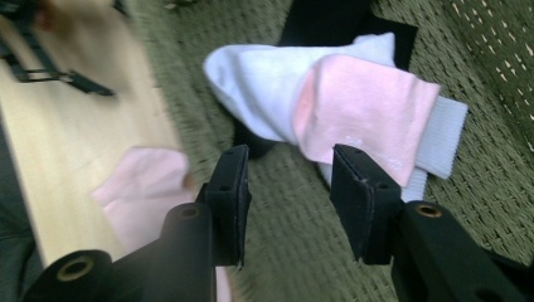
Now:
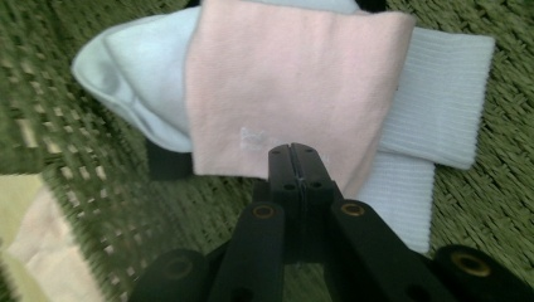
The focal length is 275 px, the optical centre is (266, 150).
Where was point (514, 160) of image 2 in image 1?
[471, 179]
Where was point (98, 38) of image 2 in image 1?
[221, 50]
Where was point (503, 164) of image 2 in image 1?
[464, 181]
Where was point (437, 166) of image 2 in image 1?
[428, 175]
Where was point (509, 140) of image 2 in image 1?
[469, 167]
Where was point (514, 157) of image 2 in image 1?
[471, 178]
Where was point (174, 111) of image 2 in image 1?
[272, 109]
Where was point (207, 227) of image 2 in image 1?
[266, 196]
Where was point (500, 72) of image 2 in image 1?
[468, 126]
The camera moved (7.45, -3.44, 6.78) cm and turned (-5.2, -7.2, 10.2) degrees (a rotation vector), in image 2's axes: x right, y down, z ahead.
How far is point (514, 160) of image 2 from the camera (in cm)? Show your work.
In image 1: (471, 179)
Lens distortion: small
Corrected for the turn = (471, 179) rotated by (5.2, 7.2, -10.2) degrees = (531, 112)
Shift in y = 112 − 160 = -48 px
Pixels from centre = 112 − 150 = -38 px
Depth = (focal length × move down − pixels from centre × move ahead) / shift = (275 × (-3.44) − (-38) × 6.78) / (-48) = (-946 − (-257.64)) / (-48) = -688.36 / (-48) = 14.3 cm
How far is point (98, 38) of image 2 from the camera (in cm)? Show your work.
In image 1: (221, 50)
Lens distortion: small
Corrected for the turn = (221, 50) rotated by (5.2, 7.2, -10.2) degrees = (235, 30)
Shift in x = 235 − 98 = 137 px
Pixels from centre = 235 − 266 = -31 px
Depth = (focal length × move right − pixels from centre × move ahead) / shift = (275 × 7.45 − (-31) × 6.78) / 137 = (2048.75 − (-210.18)) / 137 = 2258.93 / 137 = 16.5 cm
